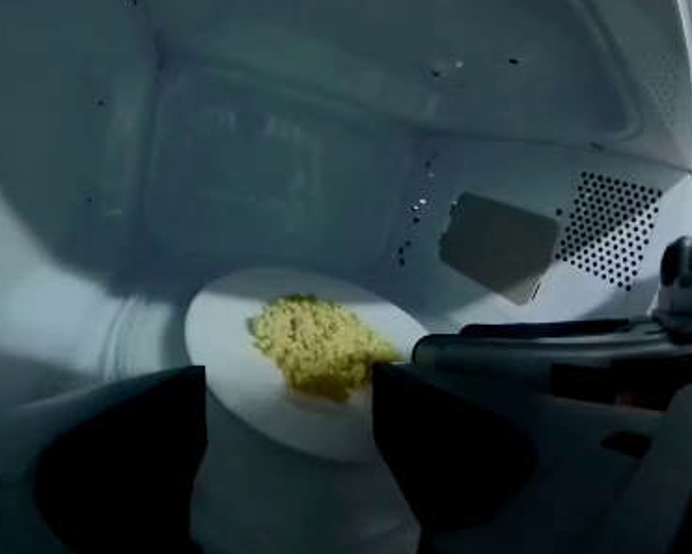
- measured distance the surface at (263, 207) to the surface at (502, 135) (millimeters): 224
- the surface at (291, 159) depth (millimeters): 246
- 3D distance between the surface at (291, 159) and the surface at (480, 66) (millimeters): 173
- which nearer the surface at (480, 66) or the surface at (502, 135): surface at (480, 66)
- distance between the surface at (327, 137) and the surface at (96, 129) (millimeters): 198
